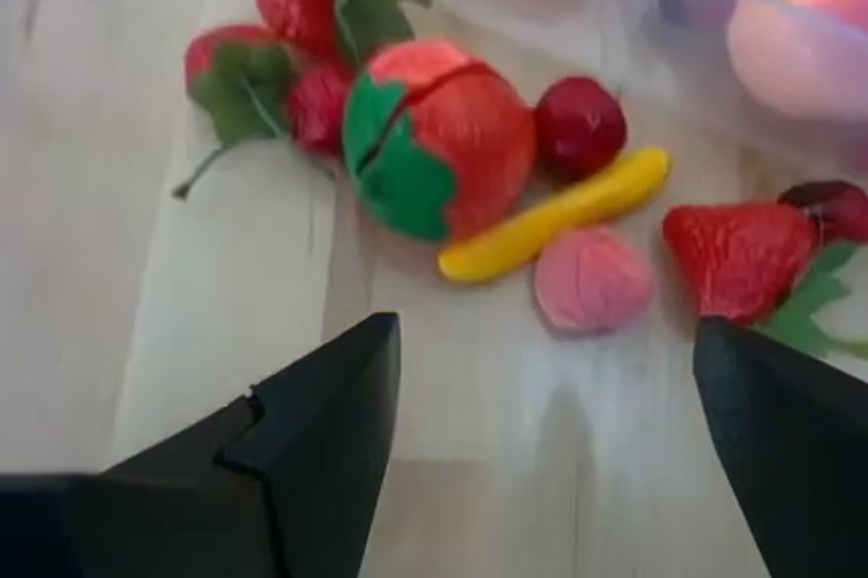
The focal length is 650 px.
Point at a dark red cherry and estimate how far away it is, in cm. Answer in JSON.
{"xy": [581, 125], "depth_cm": 16.2}
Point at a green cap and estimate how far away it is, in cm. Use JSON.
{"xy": [411, 182], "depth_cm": 13.7}
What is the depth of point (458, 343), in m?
0.16
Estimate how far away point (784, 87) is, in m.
0.17
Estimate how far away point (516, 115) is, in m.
0.15
